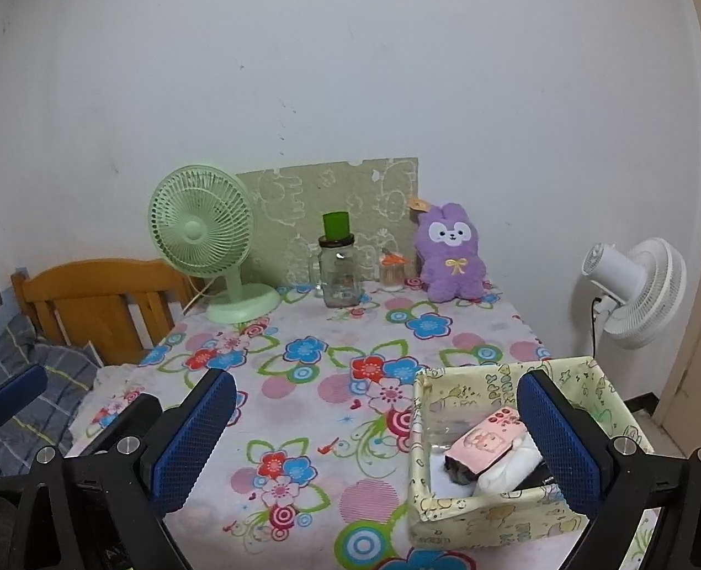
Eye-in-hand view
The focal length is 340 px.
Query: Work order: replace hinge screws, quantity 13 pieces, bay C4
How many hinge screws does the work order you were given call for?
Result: 13 pieces
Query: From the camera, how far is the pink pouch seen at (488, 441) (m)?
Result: 0.254 metres.
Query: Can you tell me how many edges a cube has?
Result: A cube has twelve edges.
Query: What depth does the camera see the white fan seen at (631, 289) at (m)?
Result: 0.591 metres.
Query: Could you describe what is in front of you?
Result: A table with a floral cloth holds a fan, a jar with a handle, a stuffed toy and a lined basket of small items, with another fan off to the right.
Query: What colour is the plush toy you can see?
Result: Purple
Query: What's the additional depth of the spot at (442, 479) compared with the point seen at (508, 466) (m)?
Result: 0.070 metres.
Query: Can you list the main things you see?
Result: Two fans, a plush toy, a glass jar, a basket
